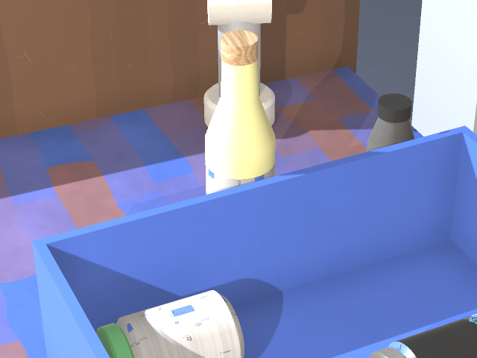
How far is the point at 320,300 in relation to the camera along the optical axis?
101.5 centimetres

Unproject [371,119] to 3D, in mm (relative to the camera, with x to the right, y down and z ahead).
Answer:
(147, -66, 1284)

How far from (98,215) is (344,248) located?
0.252 meters

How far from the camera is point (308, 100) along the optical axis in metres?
1.322

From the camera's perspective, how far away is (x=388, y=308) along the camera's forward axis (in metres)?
1.006

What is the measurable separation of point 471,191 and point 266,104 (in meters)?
0.290

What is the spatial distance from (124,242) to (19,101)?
0.373 m

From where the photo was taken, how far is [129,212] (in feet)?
3.730

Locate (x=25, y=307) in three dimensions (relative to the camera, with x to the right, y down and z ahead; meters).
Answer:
(-0.186, 0.112, 1.015)

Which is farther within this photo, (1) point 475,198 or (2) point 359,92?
(2) point 359,92

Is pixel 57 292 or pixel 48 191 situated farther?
pixel 48 191

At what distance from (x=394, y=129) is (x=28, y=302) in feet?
1.171

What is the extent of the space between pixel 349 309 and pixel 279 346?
0.254ft

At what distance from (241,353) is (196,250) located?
0.101 metres

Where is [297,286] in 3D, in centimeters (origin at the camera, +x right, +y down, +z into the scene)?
(5.3, 9.5, 103.3)

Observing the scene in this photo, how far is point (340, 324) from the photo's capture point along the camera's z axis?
3.243 ft

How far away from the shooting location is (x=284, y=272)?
1.018 meters

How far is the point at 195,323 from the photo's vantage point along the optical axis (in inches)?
35.14

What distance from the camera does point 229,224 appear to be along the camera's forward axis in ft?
3.155

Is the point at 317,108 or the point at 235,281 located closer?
the point at 235,281

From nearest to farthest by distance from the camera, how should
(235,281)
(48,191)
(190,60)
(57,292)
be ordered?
(57,292)
(235,281)
(48,191)
(190,60)

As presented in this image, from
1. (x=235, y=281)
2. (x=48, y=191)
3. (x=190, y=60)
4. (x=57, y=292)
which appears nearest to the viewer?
(x=57, y=292)

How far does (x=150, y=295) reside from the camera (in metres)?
0.963
